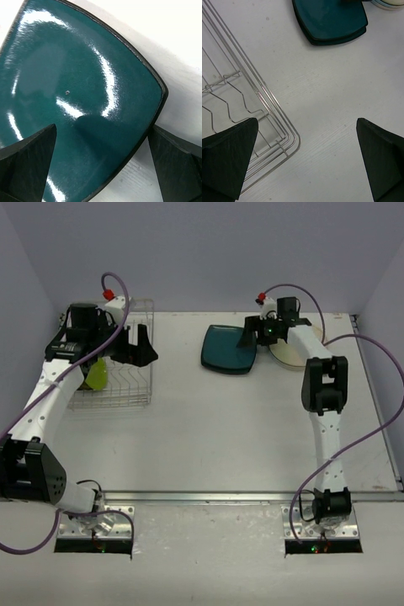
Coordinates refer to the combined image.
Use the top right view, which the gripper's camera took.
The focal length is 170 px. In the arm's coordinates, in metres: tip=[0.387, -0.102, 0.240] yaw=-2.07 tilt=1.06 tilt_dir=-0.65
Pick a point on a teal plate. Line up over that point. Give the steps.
Teal plate: at (330, 18)
Going straight down, the gripper lands at: (282, 126)
Gap right in the image ~ 0.107 m
Gap up in the image ~ 0.264 m
Image right, in the arm's axes = (cos(yaw), sin(yaw)) = (cos(-2.07), sin(-2.07)) = (-0.479, -0.878)
Image up, in the arm's axes = (-sin(yaw), cos(yaw)) = (0.878, -0.479)
Move = gap right * image right + gap up * image up = 0.107 * (-0.479, -0.878) + 0.264 * (0.878, -0.479) = (0.181, -0.220) m
New position = tip + move = (0.387, -0.102) + (0.181, -0.220) = (0.568, -0.322) m
Length of the move = sqrt(0.181**2 + (-0.220)**2) = 0.285 m
Lined up before moving (within 0.02 m)? 0.285 >= 0.02, so no
